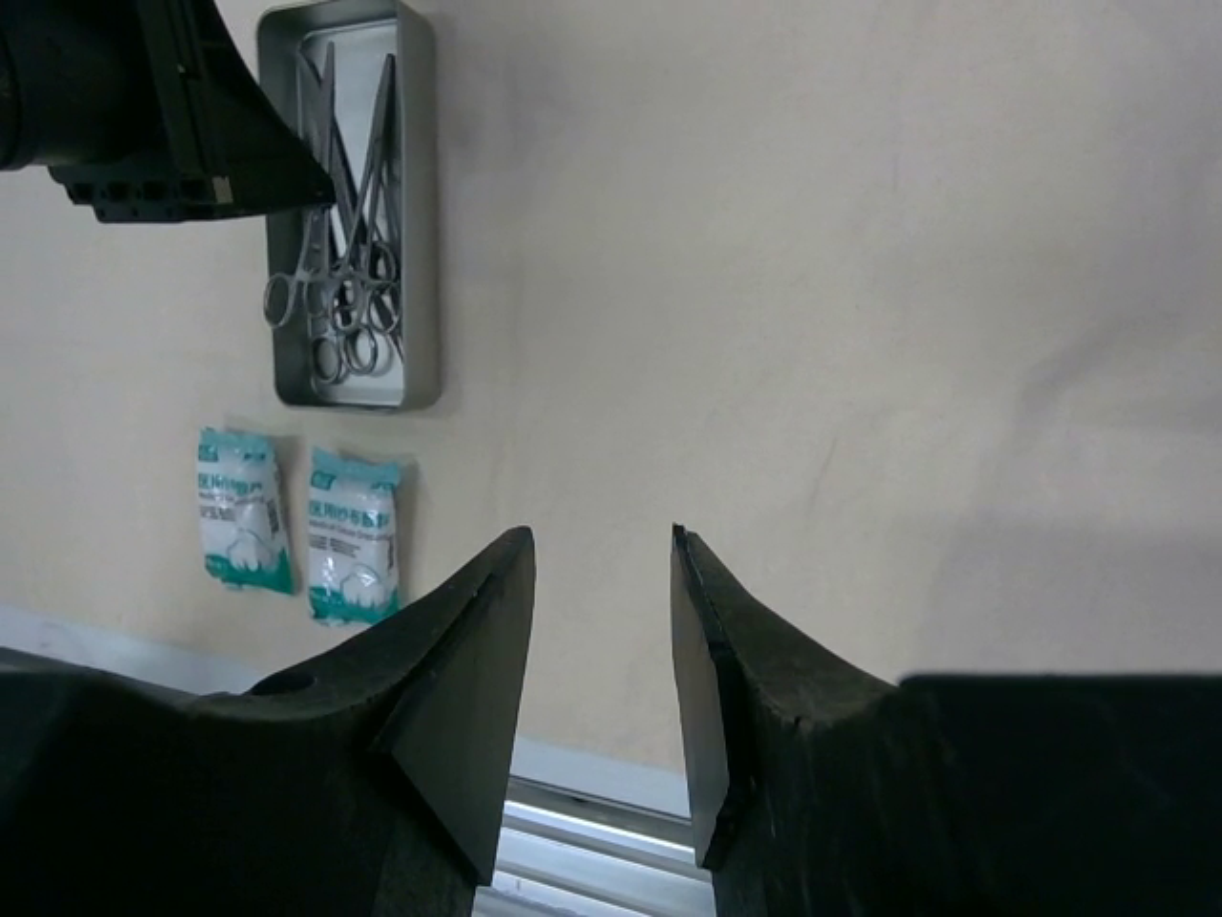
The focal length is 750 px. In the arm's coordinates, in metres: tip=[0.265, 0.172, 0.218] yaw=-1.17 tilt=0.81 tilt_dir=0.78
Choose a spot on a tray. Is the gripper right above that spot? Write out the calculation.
Tray: at (367, 29)
Spot straight below the gripper: (784, 437)
Error right in the picture ≈ -0.217 m
Error up in the picture ≈ 0.202 m
Picture right, in the arm's axes = (cos(yaw), sin(yaw)) = (cos(-1.17), sin(-1.17)) = (0.390, -0.921)
Picture up, in the arm's axes = (-sin(yaw), cos(yaw)) = (0.921, 0.390)
Move = error right × picture right + error up × picture up = -0.217 × (0.390, -0.921) + 0.202 × (0.921, 0.390) = (0.101, 0.279) m
Goal = tip + move = (0.265, 0.172) + (0.101, 0.279) = (0.366, 0.451) m
Distance to move = √(0.101² + 0.279²) = 0.297 m
Lined up (within 0.02 m)? 0.297 ≥ 0.02, so no
